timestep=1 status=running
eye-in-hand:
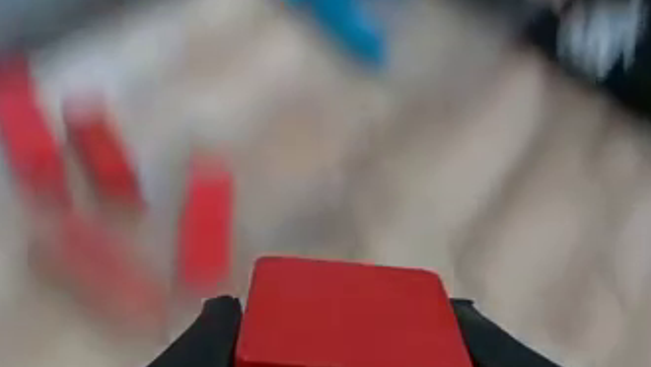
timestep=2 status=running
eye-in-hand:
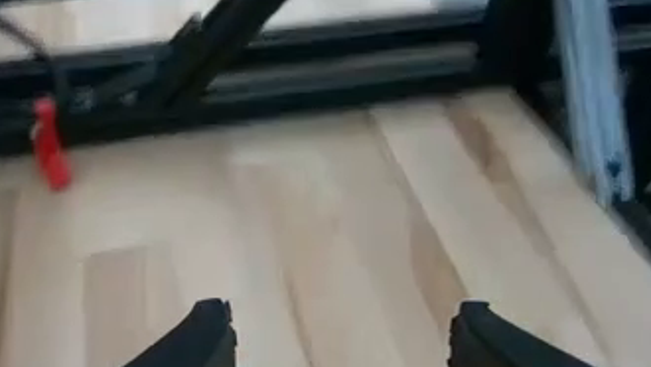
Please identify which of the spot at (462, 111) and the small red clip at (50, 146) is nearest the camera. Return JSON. {"answer": "small red clip at (50, 146)"}
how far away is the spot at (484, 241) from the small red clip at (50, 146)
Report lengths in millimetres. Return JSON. {"answer_mm": 235}
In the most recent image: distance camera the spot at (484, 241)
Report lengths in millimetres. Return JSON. {"answer_mm": 332}
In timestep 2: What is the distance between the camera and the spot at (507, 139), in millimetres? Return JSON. {"answer_mm": 395}
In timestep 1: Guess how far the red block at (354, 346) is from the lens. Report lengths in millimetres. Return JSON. {"answer_mm": 83}
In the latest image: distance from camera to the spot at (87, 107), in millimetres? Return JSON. {"answer_mm": 353}
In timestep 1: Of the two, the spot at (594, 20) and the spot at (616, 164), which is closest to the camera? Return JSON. {"answer": "spot at (616, 164)"}
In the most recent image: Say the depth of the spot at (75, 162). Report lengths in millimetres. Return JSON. {"answer_mm": 355}
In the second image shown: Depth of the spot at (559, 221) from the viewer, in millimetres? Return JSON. {"answer_mm": 345}
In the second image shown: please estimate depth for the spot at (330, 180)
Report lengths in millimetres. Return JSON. {"answer_mm": 357}
